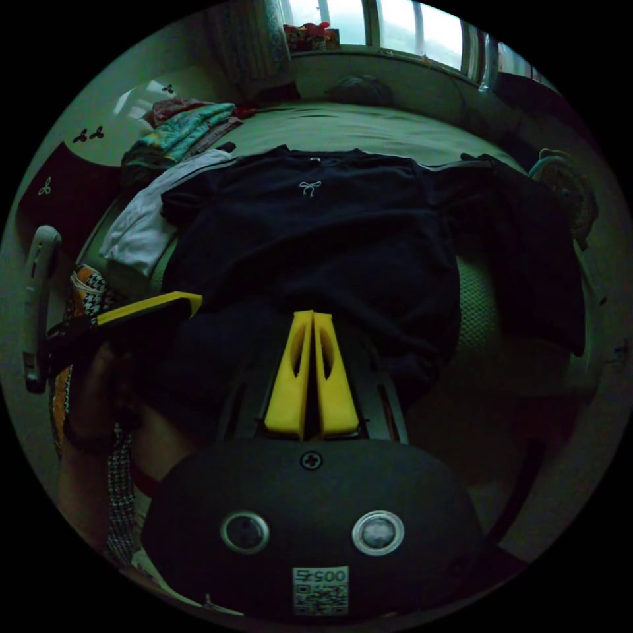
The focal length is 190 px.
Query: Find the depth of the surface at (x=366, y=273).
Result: 0.212 m
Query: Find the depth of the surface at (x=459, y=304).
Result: 0.194 m
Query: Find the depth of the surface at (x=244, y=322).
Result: 0.207 m
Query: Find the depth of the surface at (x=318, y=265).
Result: 0.226 m
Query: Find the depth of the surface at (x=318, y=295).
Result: 0.210 m
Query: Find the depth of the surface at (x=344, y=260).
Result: 0.222 m
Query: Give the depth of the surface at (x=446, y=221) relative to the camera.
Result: 0.218 m
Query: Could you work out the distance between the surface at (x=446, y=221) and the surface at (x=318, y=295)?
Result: 0.231 m
